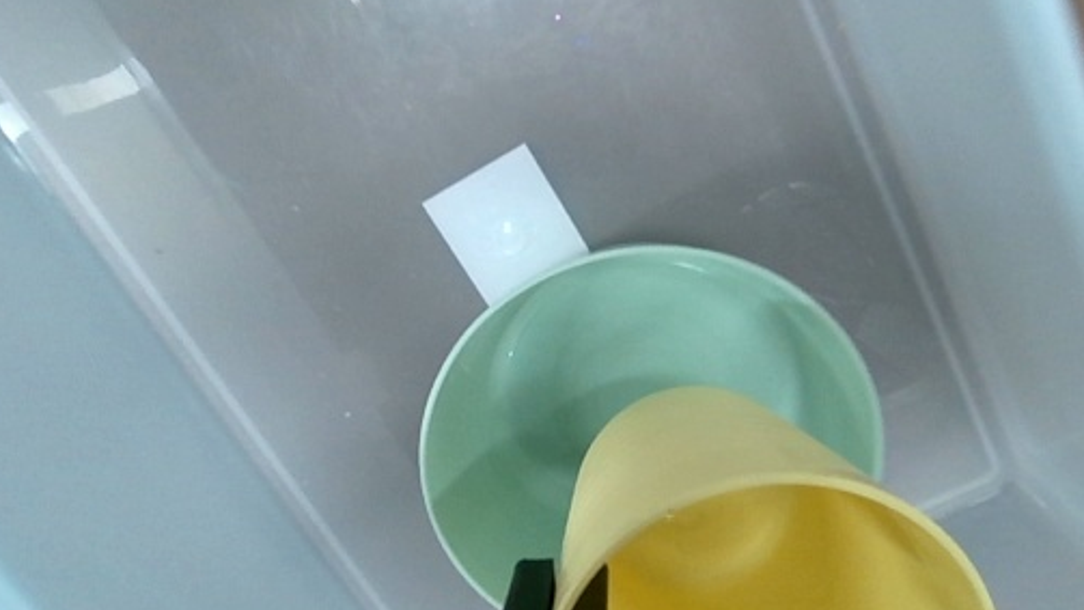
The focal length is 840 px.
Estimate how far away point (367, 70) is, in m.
0.229
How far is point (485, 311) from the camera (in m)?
0.232
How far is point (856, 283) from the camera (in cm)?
25.0
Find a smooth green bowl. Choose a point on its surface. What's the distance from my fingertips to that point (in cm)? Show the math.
Where the fingertips would meet: at (559, 609), depth ≈ 16.4 cm
Smooth green bowl: at (621, 326), depth ≈ 25.2 cm
Ahead = object depth − fingertip depth = 25.2 − 16.4 = 8.8 cm
Right of the fingertips ≈ 1.3 cm
Down from the fingertips ≈ -5.2 cm
Total distance = √(ahead² + right² + down²) = √(8.8² + 1.3² + (-5.2)²) = 10.3 cm
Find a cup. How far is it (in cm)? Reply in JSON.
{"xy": [761, 559], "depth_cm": 22.5}
